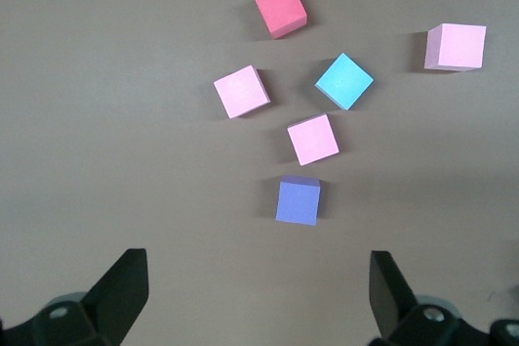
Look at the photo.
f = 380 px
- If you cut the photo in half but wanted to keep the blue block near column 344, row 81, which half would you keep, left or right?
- right
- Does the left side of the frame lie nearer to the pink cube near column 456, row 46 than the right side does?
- no
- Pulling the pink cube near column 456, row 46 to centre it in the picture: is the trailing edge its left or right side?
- right
